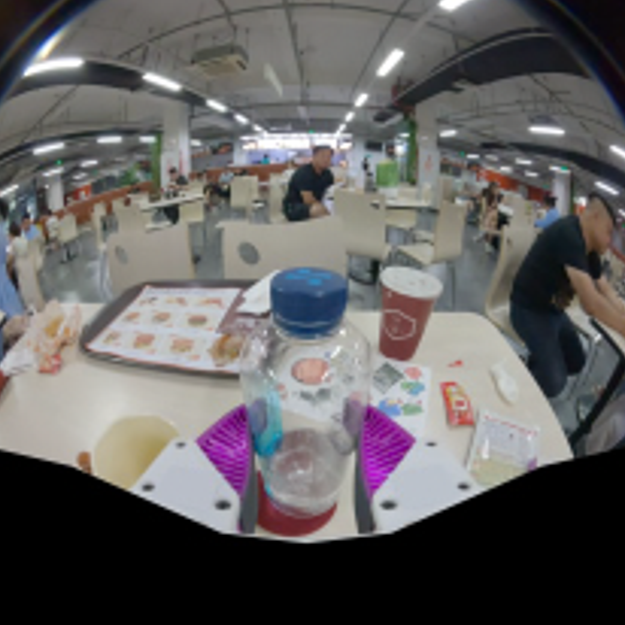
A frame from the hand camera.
Could you work out the distance between the tray at (174, 329) and the red cup at (411, 310)? (Unit: mm) Number only.
Answer:
407
Could you work out the distance between the table at (104, 405) and the surface at (292, 213)? (Unit: mm) Number only.
Answer:
2251
Could you work out the distance between the surface at (144, 320) and the surface at (417, 204)? (Unit: mm) Number only.
Answer:
2015
Could you work out the distance between the surface at (301, 183) and the surface at (274, 398)? (Unit: mm) Number only.
Answer:
2447
Could you work out the distance between the surface at (405, 141) and the surface at (289, 247)? (Unit: mm) Number only.
Answer:
6788
Along the viewing direction, how far away is the red cup at (411, 310)? (Unit: mm) Number only.
Answer:
349
How far away does the table at (104, 405) sit from the point where this was shot? (Unit: mm) Number only.
Answer:
281
